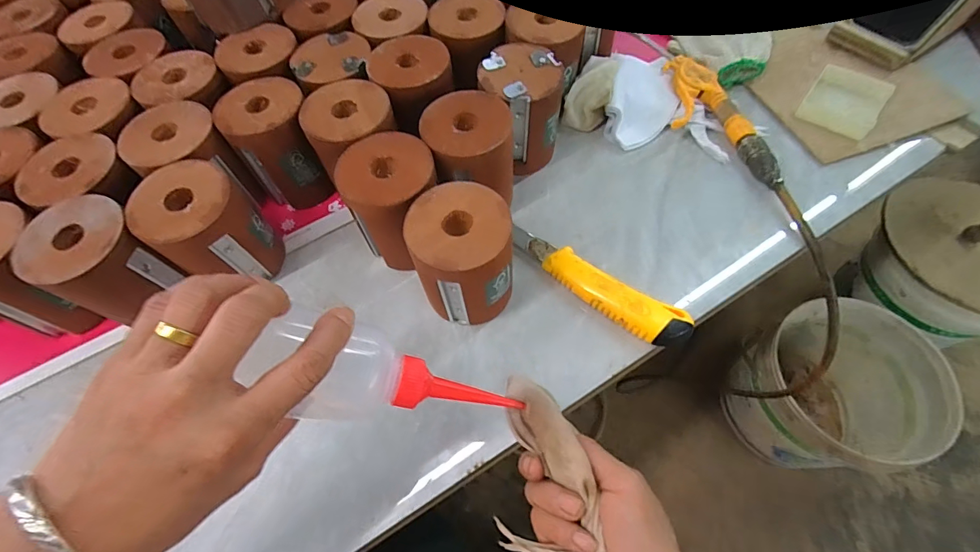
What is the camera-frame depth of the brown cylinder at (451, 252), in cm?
35.7
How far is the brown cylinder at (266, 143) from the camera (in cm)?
43.2
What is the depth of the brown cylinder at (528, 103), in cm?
43.8
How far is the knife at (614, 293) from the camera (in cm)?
38.5
